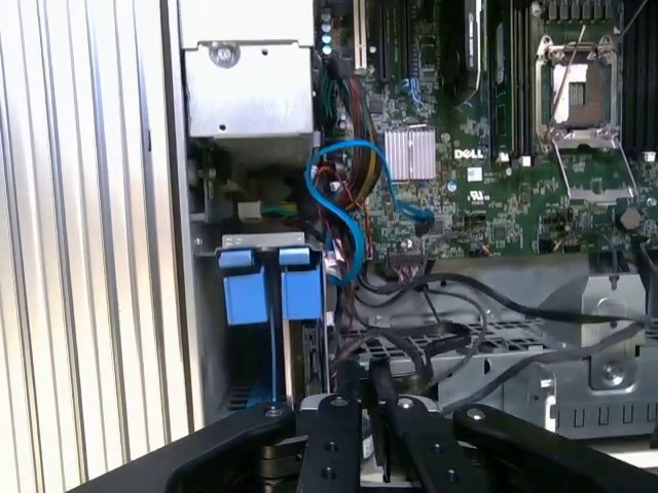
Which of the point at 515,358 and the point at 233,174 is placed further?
the point at 515,358

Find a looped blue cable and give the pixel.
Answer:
(353, 228)

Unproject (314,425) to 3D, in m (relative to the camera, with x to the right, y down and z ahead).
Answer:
(-0.004, 0.044, 0.104)

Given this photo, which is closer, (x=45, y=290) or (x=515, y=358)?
(x=515, y=358)

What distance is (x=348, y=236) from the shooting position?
0.989ft

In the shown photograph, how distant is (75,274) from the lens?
0.359m

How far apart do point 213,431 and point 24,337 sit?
0.357 metres

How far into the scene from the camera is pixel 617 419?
30.0 cm

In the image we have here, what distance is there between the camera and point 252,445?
10.0cm

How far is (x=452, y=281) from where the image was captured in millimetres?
380

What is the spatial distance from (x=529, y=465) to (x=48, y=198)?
402mm

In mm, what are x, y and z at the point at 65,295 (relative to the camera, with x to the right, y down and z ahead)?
(-234, 39, 359)

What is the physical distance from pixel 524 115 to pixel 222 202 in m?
0.274

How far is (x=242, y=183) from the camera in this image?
0.960 ft

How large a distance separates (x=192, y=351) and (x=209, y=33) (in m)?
0.159

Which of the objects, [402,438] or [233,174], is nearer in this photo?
[402,438]

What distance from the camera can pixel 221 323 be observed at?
0.280 m

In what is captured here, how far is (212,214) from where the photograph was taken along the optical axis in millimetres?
229
